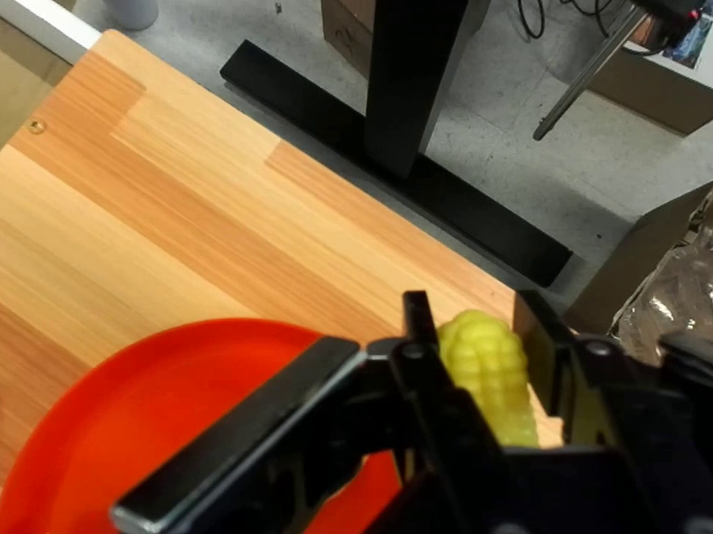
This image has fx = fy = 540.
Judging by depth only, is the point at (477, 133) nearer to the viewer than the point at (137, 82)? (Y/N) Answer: N
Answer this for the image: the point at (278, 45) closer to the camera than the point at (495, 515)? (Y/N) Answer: N
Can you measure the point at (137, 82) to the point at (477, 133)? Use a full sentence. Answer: The actual distance between the point at (137, 82) and the point at (477, 133) is close to 69.2 cm.
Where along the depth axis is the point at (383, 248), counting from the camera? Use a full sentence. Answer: The image puts the point at (383, 248) at a depth of 27.0 cm.
